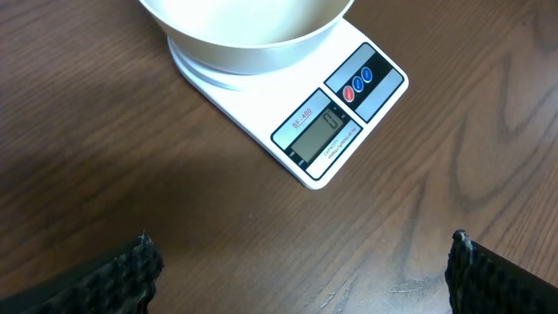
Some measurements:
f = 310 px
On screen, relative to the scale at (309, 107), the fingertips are lower.
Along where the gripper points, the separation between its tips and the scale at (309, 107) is 190 mm.
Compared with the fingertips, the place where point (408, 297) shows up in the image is lower.
